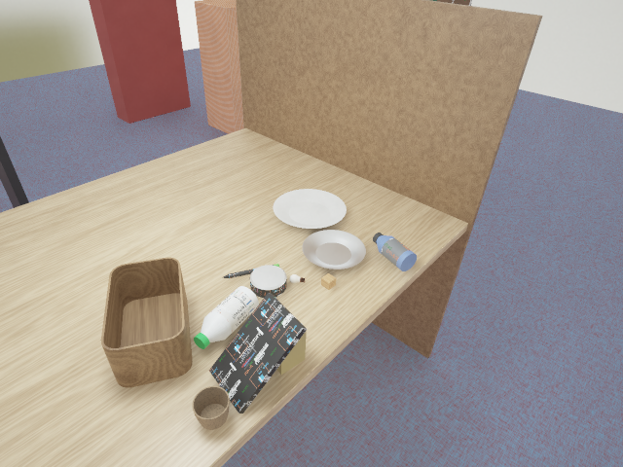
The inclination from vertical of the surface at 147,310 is 90 degrees.
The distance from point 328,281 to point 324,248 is 0.152 meters.
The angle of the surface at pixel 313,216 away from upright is 90 degrees.
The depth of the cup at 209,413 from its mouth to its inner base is 0.041 meters.
